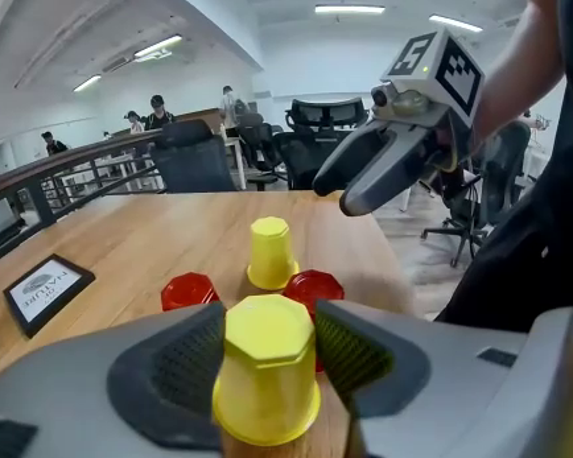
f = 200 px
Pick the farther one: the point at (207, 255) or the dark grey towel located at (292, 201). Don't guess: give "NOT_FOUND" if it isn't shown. NOT_FOUND
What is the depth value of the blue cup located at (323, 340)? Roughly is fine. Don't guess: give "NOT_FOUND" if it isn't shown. NOT_FOUND
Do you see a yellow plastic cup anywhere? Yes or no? yes
